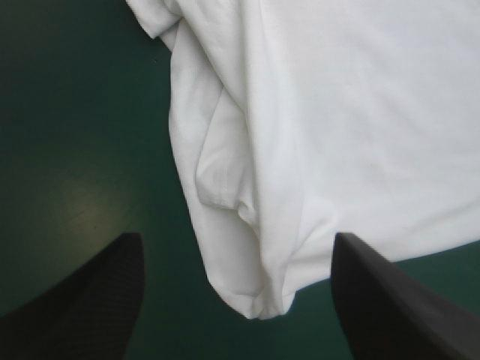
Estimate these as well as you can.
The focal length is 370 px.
(1) Guess how far the sleeve at (226, 248) is from the lens. Report lengths in cm. Leave out the unit.
Solution: 27.3
